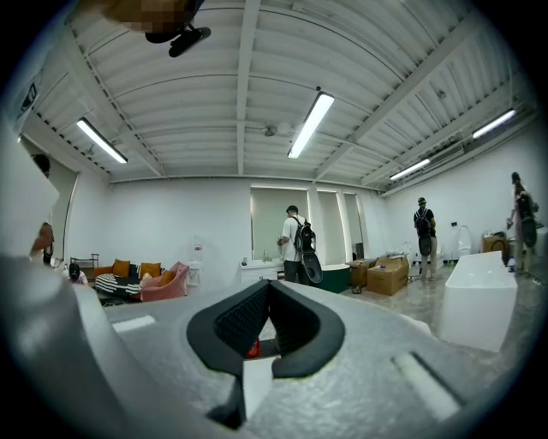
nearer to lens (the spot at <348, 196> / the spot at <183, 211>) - The spot at <183, 211>
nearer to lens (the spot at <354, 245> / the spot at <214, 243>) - The spot at <214, 243>
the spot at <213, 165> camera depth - 2.57 m
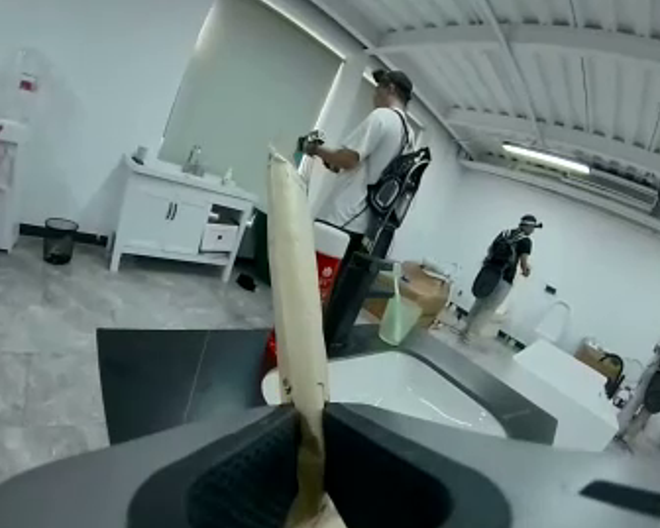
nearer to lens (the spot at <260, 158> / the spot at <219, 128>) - The spot at <219, 128>
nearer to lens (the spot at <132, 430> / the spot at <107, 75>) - The spot at <132, 430>
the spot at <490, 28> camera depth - 1.94 m
